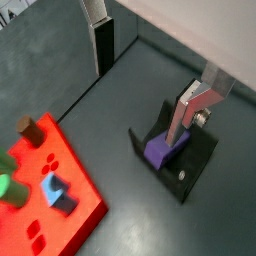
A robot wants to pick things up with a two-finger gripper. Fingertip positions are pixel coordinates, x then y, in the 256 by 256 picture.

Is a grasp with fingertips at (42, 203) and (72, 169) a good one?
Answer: Yes

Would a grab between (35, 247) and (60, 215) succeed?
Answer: No

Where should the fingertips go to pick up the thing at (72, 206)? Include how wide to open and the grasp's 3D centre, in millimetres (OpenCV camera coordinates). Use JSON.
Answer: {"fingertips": [[49, 211], [72, 183]], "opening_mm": 49, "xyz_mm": [-107, 86, 262]}

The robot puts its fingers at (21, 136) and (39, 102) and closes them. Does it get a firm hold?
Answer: No

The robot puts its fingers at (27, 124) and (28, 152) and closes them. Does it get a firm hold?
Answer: Yes

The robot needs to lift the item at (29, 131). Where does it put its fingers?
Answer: [[23, 146], [42, 121]]

